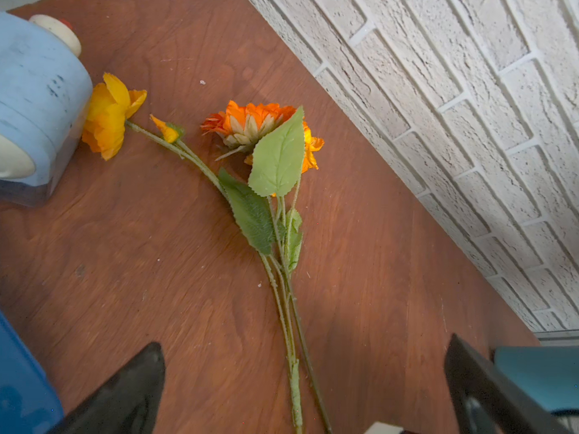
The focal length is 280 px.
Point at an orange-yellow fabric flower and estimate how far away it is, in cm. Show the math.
Location: (114, 103)
Edges: (91, 149), (124, 84)
Size in pixels = √((124 - 91)² + (149 - 84)²) = 73 px
Real size ≈ 5.1 cm
Depth = focal length · real size / size in pixels = 280 · 5.1 / 73 = 19.6 cm
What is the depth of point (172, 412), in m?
0.195
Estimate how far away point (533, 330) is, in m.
0.804
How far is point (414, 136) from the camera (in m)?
0.522
